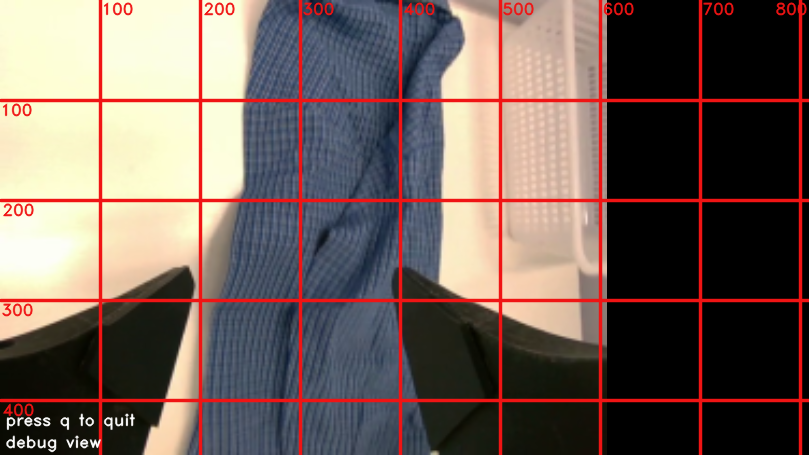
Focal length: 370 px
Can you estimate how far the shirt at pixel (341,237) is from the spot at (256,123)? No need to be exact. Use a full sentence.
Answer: Taking depth into account, the spot at (256,123) and the shirt at pixel (341,237) are 12 centimetres apart.
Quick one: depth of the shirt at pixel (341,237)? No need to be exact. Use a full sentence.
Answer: Seen from the camera, the shirt at pixel (341,237) lies at a depth of 32 centimetres.
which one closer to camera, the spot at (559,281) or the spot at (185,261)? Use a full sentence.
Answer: Comparing how far the spot at (559,281) and the spot at (185,261) are from the camera, the nearer is the spot at (185,261).
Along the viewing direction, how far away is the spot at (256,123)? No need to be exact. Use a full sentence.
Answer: The spot at (256,123) has a depth from the camera of 32 centimetres.
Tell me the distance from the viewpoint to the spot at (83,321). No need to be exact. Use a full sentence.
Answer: Measured from the camera, the spot at (83,321) is 9 centimetres away.
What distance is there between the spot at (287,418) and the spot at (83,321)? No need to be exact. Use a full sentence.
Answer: In the real scene, the spot at (287,418) and the spot at (83,321) are separated by 27 centimetres, point to point.
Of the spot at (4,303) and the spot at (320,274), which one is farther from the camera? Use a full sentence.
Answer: When the spot at (320,274) and the spot at (4,303) are compared by camera distance, the farther is the spot at (320,274).
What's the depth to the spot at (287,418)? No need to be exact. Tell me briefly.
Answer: The spot at (287,418) sits 32 centimetres from the camera.
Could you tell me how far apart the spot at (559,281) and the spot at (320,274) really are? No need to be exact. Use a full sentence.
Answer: A string stretched from the spot at (559,281) to the spot at (320,274) would measure 44 centimetres.
